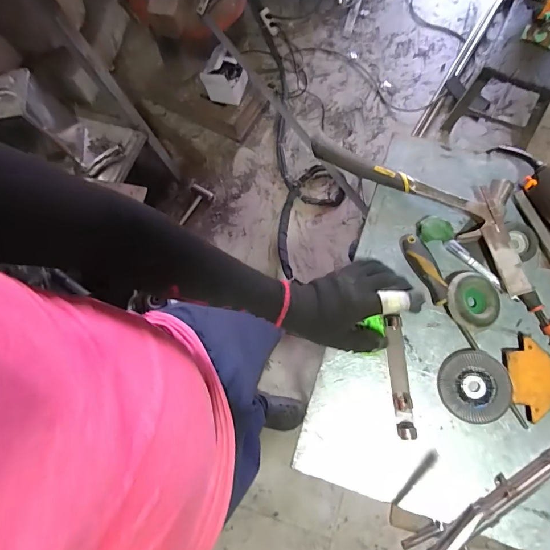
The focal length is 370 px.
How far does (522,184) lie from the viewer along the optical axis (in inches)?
21.30

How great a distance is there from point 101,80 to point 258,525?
1490 millimetres

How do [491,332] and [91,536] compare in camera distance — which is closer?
[91,536]

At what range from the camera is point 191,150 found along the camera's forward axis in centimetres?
174.3

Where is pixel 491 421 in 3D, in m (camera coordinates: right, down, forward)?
(0.296, 0.200, 0.479)

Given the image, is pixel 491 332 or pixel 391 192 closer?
pixel 491 332

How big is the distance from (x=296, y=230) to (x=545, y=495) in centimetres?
125.2

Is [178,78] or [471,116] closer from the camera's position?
[471,116]

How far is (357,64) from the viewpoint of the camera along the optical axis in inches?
68.40

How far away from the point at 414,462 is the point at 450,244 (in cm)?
31.5

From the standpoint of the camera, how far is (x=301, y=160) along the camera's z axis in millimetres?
1625

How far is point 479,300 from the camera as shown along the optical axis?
50.9cm

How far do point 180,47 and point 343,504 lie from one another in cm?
199.0

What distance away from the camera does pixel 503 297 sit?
0.521 m

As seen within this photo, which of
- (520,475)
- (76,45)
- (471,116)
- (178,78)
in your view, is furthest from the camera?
(178,78)

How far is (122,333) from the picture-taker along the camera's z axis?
14.43 inches

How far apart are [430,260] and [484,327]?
4.84 inches

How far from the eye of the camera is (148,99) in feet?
6.142

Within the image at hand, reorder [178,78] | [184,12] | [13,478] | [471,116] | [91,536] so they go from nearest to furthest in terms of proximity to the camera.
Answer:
[13,478] → [91,536] → [184,12] → [471,116] → [178,78]

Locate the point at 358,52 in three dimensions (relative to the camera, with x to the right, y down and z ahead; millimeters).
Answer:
(418, -1092, 1765)

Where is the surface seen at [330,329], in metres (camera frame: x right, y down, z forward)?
(0.076, 0.073, 0.487)

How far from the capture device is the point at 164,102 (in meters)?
1.828

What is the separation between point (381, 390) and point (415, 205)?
0.968 feet
